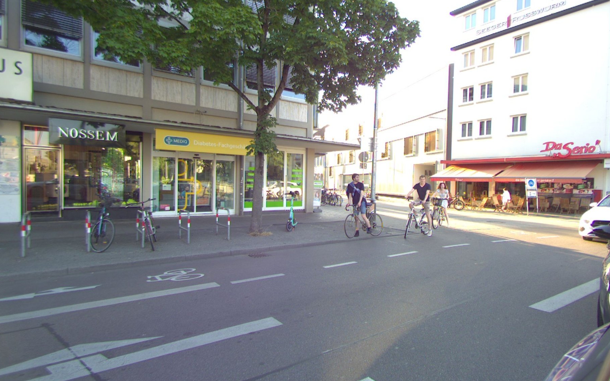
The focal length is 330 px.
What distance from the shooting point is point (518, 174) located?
70.1 feet

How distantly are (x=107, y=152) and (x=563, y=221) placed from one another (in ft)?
61.2

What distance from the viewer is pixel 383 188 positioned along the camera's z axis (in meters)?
41.3

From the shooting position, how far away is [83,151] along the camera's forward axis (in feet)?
39.1

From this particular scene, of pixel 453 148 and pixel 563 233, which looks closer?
pixel 563 233

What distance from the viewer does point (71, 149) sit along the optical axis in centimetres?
1170

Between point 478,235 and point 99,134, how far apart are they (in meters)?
11.7

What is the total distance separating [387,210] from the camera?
1975 cm

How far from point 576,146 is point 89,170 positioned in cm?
2565

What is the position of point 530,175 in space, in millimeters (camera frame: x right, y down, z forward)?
(14065, -911, 20833)

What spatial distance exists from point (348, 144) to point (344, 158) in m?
40.6

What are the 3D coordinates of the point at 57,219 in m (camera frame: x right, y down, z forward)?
(-7.82, 0.89, 10.61)

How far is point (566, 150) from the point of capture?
72.4ft

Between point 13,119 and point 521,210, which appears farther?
point 521,210

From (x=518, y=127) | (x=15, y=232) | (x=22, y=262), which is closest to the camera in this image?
(x=22, y=262)

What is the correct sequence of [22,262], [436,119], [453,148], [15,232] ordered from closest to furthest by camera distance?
[22,262]
[15,232]
[453,148]
[436,119]

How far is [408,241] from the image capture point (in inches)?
361

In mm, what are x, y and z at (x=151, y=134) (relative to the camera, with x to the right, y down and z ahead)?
(-5559, -1968, 12108)

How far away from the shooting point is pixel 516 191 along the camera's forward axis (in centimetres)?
2654

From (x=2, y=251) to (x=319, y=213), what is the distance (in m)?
11.1

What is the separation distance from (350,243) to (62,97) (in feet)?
32.8

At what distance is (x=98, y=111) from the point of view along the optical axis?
11.2 metres

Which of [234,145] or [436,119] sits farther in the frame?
[436,119]
